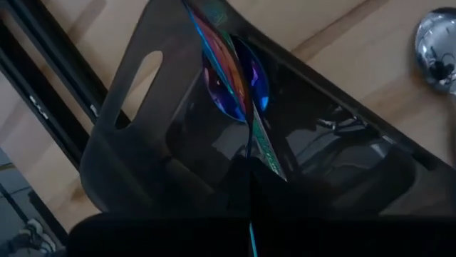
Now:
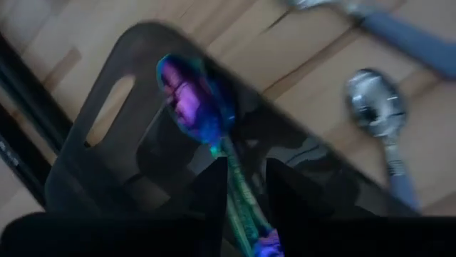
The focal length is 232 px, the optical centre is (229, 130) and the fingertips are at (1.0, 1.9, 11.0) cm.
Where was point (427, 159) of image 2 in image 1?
out of view
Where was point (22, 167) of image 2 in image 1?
[52, 122]
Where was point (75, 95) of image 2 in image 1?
[102, 52]
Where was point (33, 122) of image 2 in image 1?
[63, 79]
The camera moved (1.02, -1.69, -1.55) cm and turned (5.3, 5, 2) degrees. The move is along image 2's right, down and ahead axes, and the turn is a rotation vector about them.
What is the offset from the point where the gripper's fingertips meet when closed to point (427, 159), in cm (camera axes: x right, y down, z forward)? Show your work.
Same point in image 1: out of view, so can't triangulate
Estimated depth ≈ 16.7 cm
Right of the camera ≈ 14.5 cm
Down from the camera ≈ 2.1 cm
From the fingertips = (right, down, depth) - fingertips = (14.5, 2.1, 16.7) - (1.0, 1.9, 11.0) = (13.5, 0.2, 5.7) cm
Is that point where the fingertips would close? no
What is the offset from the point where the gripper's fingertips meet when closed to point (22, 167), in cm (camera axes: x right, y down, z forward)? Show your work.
Same point in image 1: (52, 122)
Lens distortion: small
Corrected for the turn = (52, 122) rotated by (-5.3, -5, -2) degrees = (17, 151)
Parallax in y = 151 - 167 = -16 px
Pixels from centre = 151 - 130 = 21 px
Depth = (focal length · move down - pixels from centre · move ahead) / parallax = (232 · (-1.69) - 21 · (-1.55)) / (-16) = (-392.08 - (-32.55)) / (-16) = -359.53 / (-16) = 22.5 cm
Right of the camera ≈ -20.4 cm
Down from the camera ≈ 3.6 cm
From the fingertips = (right, down, depth) - fingertips = (-20.4, 3.6, 22.5) - (1.0, 1.9, 11.0) = (-21.4, 1.7, 11.5) cm
Is that point where the fingertips would close? no
